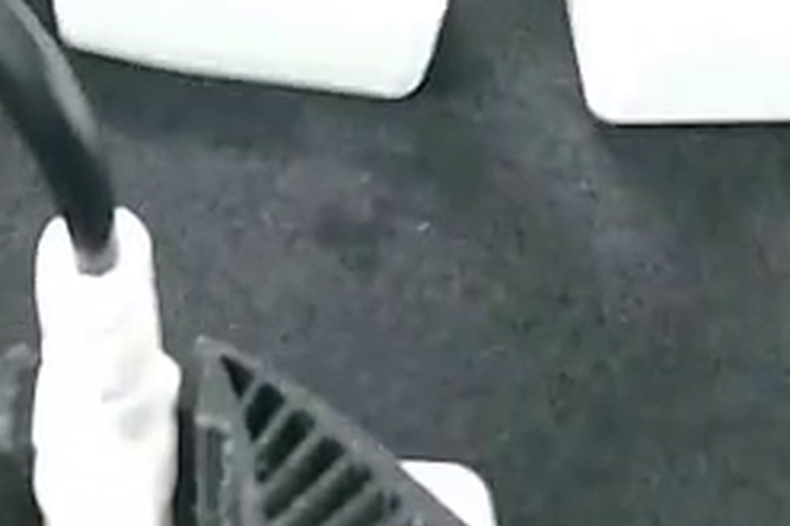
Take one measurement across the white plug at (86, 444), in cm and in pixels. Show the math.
True size ≈ 1.2 cm
Edge pixels: (33, 444), (176, 444)
Size in pixels = 176 - 33 = 143 px
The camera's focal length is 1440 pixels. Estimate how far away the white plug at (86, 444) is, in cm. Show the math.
Depth = focal length · true size / size in pixels = 1440 · 1.2 / 143 = 12.1 cm
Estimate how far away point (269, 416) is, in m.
0.121
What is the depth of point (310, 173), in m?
0.185
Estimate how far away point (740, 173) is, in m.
0.187
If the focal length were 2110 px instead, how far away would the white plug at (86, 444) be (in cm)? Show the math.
Depth = focal length · true size / size in pixels = 2110 · 1.2 / 143 = 17.7 cm
